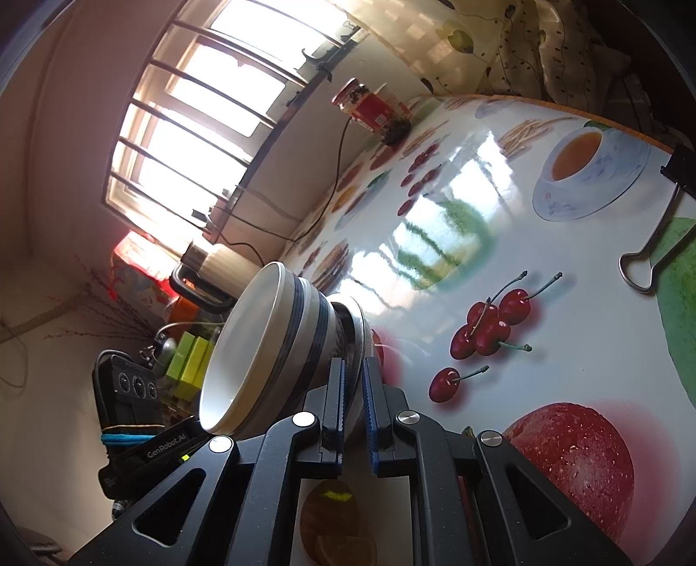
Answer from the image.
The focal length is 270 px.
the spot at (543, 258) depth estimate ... 4.1 in
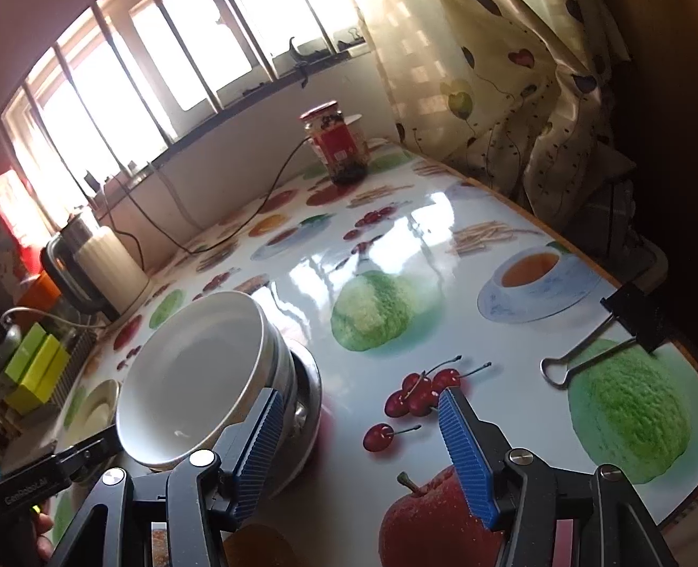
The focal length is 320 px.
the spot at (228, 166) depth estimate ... 26.1 in
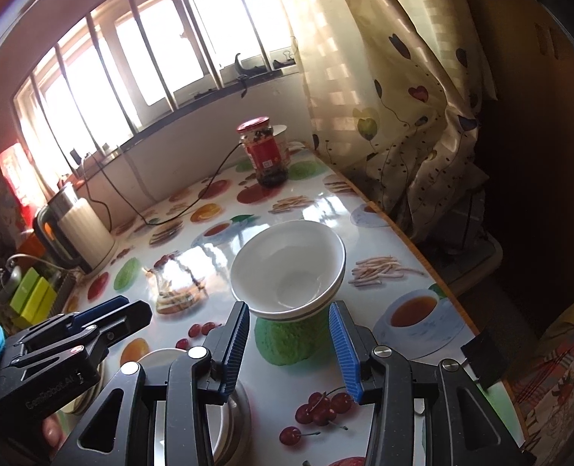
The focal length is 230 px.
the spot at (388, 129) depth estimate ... 16.9 in
